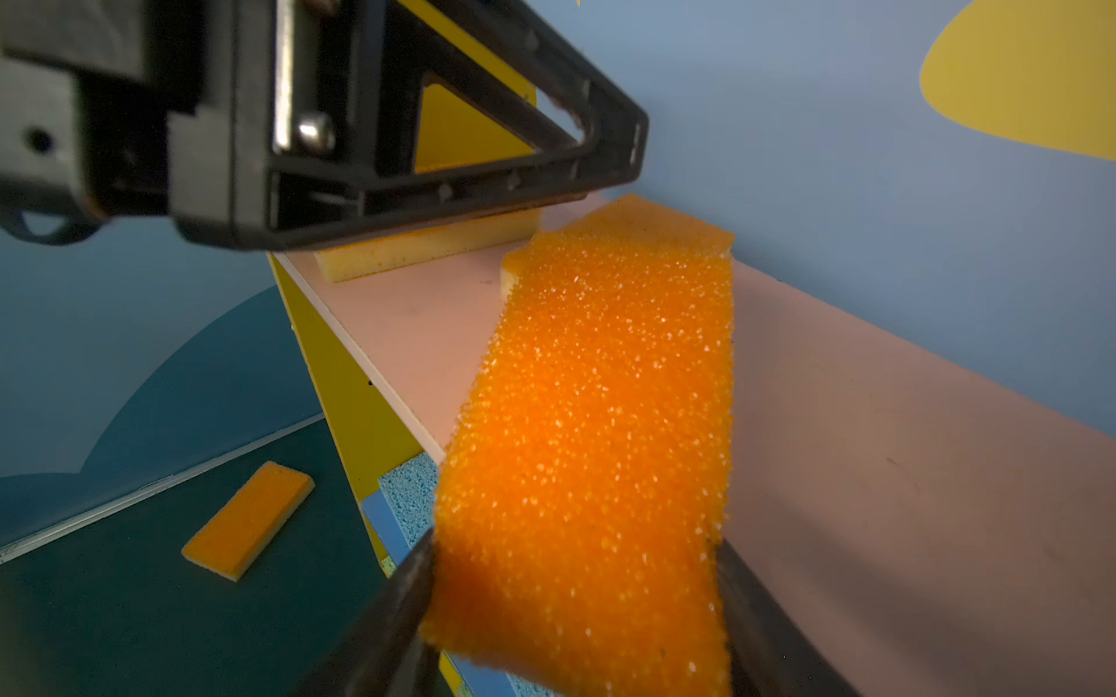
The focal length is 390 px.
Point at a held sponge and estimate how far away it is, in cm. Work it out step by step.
Location: (591, 422)
Edge pixels: (448, 445), (731, 446)
Apparent size = sqrt((731 - 448)^2 + (446 - 445)^2) = 283 px
True size: about 6.7 cm
Depth = focal length * true size / apparent size = 390 * 6.7 / 283 = 9.2 cm
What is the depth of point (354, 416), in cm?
32.0
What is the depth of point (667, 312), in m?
0.117
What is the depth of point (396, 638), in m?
0.068
